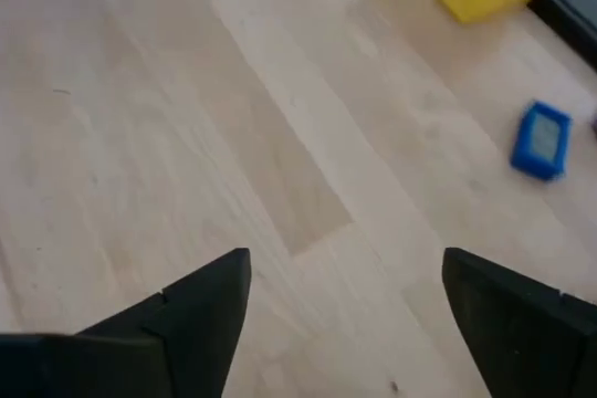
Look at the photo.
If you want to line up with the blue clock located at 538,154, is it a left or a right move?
right
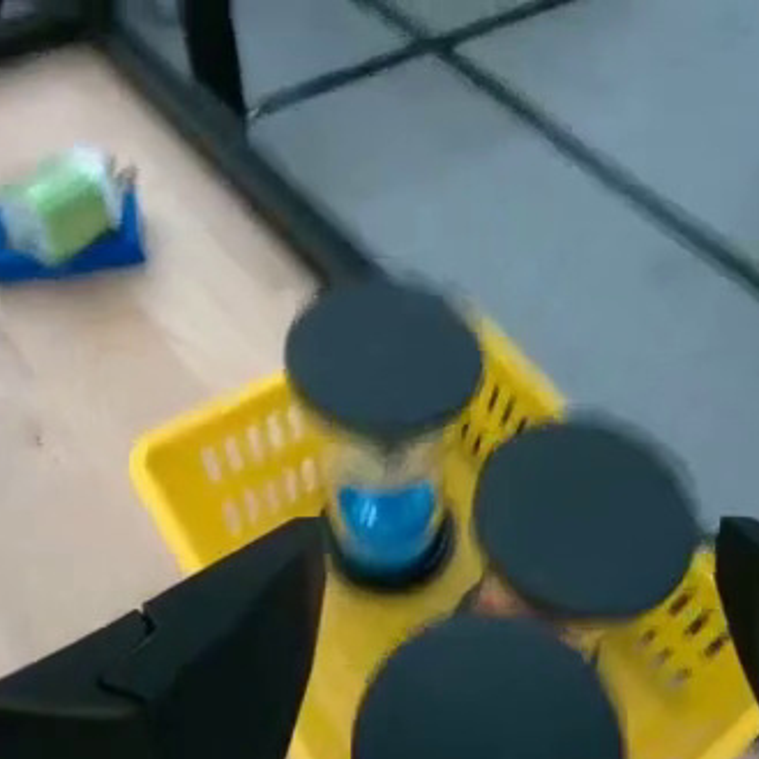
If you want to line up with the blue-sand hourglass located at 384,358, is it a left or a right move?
left
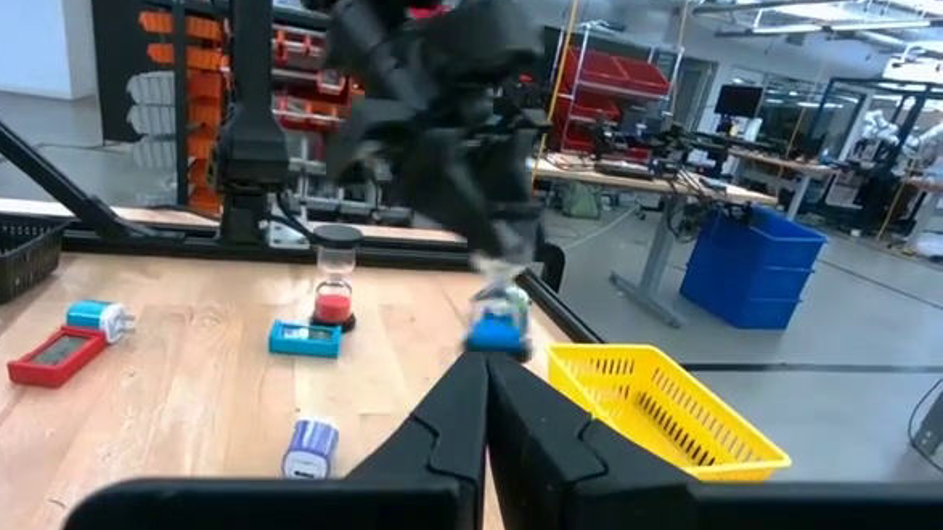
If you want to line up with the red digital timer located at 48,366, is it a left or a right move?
left
